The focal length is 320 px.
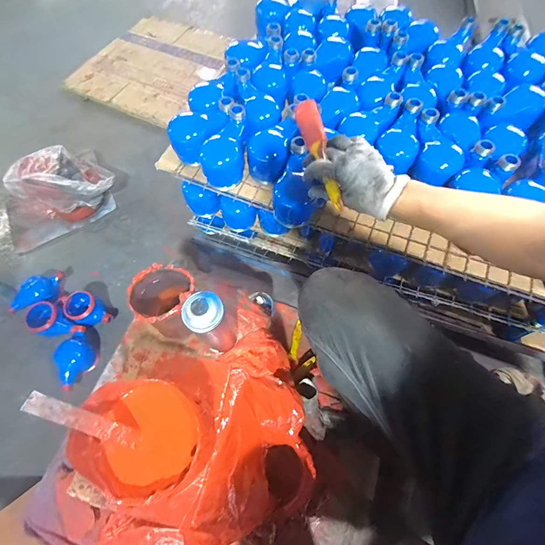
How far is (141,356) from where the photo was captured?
2.010ft

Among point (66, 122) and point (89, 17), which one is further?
point (89, 17)

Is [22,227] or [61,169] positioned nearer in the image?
[61,169]

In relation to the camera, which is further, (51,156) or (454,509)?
(51,156)

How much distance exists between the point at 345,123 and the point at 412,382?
53.8 centimetres

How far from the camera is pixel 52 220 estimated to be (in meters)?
1.109

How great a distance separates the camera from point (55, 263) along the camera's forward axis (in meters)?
1.028

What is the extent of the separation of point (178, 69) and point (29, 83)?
0.803m

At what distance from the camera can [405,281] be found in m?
0.704

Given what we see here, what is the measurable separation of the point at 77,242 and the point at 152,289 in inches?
26.43

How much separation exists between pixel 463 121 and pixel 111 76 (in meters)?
1.428

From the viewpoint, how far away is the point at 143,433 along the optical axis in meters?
0.483

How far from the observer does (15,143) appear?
1.373 meters

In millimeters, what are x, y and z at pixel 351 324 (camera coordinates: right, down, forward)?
(109, 71, 438)

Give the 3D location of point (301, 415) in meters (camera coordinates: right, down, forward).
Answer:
(0.060, 0.294, 0.650)

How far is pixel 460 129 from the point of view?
0.643 m

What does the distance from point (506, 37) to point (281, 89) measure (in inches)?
21.60

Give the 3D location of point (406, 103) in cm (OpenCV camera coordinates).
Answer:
(27.7, -35.0, 65.6)

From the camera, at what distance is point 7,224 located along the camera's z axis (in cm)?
111.4

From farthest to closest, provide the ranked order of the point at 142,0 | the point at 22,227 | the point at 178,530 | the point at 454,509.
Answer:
the point at 142,0 > the point at 22,227 > the point at 178,530 > the point at 454,509

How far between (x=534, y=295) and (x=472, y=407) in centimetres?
27.9

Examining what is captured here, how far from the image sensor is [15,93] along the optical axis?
60.20 inches

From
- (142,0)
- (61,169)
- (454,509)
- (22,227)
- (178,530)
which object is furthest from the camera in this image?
(142,0)
